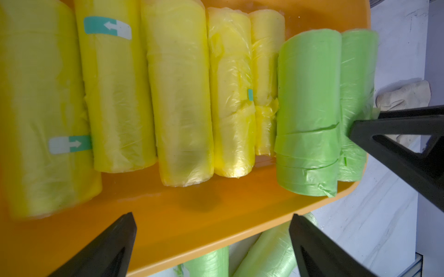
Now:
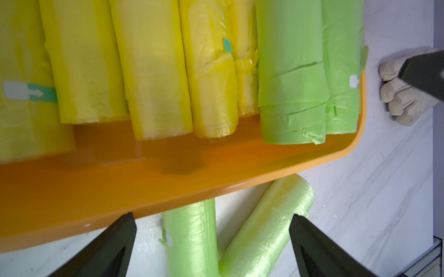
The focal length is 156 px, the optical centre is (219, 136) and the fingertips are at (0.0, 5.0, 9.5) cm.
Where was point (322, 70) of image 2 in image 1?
[338, 130]
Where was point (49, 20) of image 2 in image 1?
[91, 76]
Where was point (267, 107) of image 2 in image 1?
[285, 157]
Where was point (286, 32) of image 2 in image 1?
[308, 95]
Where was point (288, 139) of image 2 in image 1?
[304, 190]
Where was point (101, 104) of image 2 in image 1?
[136, 154]
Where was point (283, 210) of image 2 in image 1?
[289, 241]
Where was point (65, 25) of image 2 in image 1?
[106, 81]
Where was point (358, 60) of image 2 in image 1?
[368, 116]
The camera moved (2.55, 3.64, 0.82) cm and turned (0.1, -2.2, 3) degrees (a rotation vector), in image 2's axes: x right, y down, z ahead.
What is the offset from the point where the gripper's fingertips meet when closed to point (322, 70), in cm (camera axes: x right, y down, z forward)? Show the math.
In image 1: (338, 130)
Lens distortion: small
With the camera's turn undone = (338, 130) rotated by (-0.1, 2.2, -3) degrees = (347, 124)
Disparity in y = 124 - 70 = 54 px
Pixels from centre = 124 - 136 = -12 px
Depth = (focal length * move down - pixels from centre * move ahead) / disparity = (156 * 3.64 - (-12) * 0.82) / 54 = (567.84 - (-9.84)) / 54 = 577.68 / 54 = 10.7 cm
Right of the camera: about 7.1 cm
Down from the camera: about -4.3 cm
Offset = (right, down, depth) - fingertips = (7.1, -4.3, 10.7) - (0.0, 5.0, 9.5) = (7.1, -9.3, 1.2) cm
If I closed now, would that point be between the fingertips? no
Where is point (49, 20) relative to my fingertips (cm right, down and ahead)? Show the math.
In image 1: (91, 76)
Lens distortion: small
With the camera's turn undone = (91, 76) rotated by (-0.1, 2.2, -3) degrees = (98, 85)
Disparity in y = 85 - 20 = 65 px
Pixels from centre = 85 - 136 = -51 px
Depth = (focal length * move down - pixels from centre * move ahead) / disparity = (156 * 3.64 - (-51) * 0.82) / 65 = (567.84 - (-41.82)) / 65 = 609.66 / 65 = 9.4 cm
Right of the camera: about -10.3 cm
Down from the camera: about -6.6 cm
Offset = (right, down, depth) - fingertips = (-10.3, -6.6, 9.4) - (0.0, 5.0, 9.5) = (-10.3, -11.6, -0.1) cm
If I closed now, would that point be between the fingertips? no
